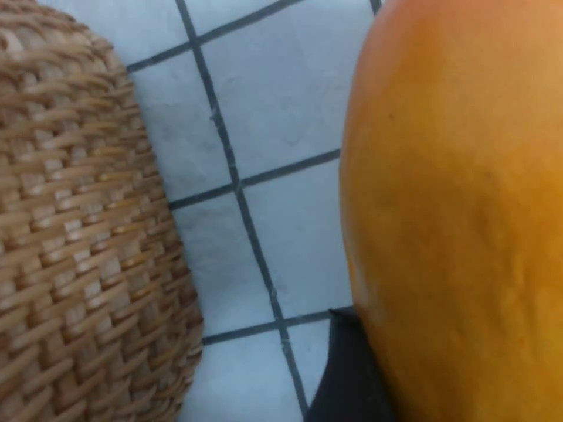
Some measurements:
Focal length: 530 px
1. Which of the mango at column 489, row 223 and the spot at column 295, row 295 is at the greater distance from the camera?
My answer is the spot at column 295, row 295.
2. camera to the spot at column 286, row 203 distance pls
Somewhere near 14.9 cm.
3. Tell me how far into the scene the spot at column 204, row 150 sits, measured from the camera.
Maybe 15.4 cm.
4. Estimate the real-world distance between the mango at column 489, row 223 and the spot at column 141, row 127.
Approximately 9.7 cm.
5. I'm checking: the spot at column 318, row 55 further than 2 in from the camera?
Yes.
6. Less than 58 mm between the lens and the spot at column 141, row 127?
No.
